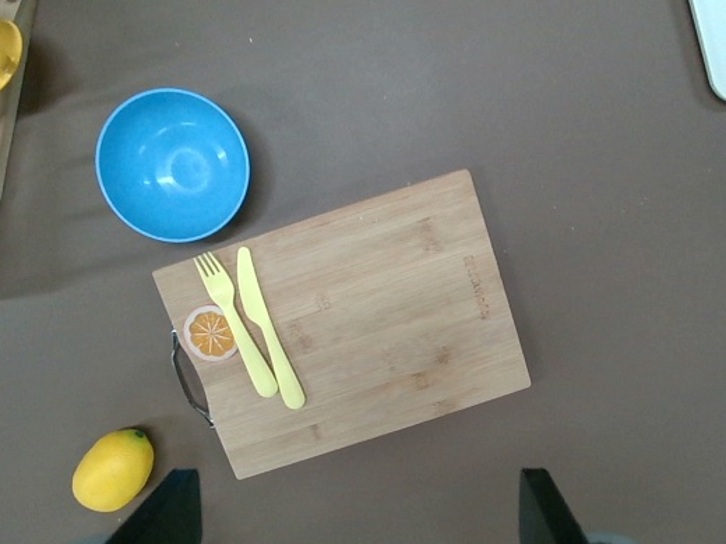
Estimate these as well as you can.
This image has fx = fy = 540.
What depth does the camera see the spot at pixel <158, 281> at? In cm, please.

The spot at pixel <158, 281> sits about 54.7 cm away.

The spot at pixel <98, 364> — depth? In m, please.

Somewhere near 0.574 m.

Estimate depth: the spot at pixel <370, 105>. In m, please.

I'd say 0.532 m.

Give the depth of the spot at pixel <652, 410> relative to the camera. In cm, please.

57.4 cm or so.

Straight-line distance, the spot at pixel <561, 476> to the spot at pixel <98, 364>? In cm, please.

About 51.3 cm, straight-line.

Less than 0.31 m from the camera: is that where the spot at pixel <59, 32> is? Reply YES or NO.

NO

